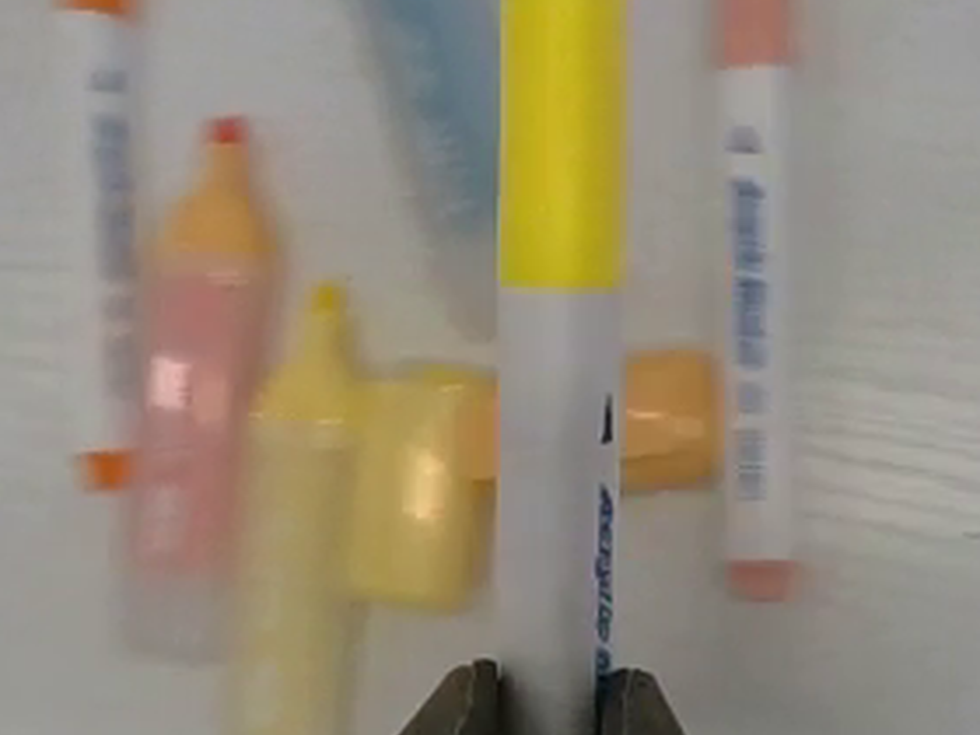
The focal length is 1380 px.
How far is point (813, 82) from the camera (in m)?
0.245
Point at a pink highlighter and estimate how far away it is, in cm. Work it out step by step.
Pixel: (187, 428)
Endpoints: (186, 655), (224, 121)
Span in the image = √((224 − 186)² + (655 − 121)²) = 535 px
Actual span ≈ 10.2 cm
Distance = focal length × actual span ÷ span in the image = 1380 × 10.2 ÷ 535 = 26.3 cm
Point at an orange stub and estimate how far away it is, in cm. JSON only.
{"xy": [666, 411], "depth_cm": 23.4}
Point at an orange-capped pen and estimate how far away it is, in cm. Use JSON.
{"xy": [96, 152], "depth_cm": 26.6}
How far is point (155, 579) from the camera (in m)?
0.258
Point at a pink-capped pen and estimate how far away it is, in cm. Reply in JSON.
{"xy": [750, 218], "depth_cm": 24.0}
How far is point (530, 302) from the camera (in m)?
0.137
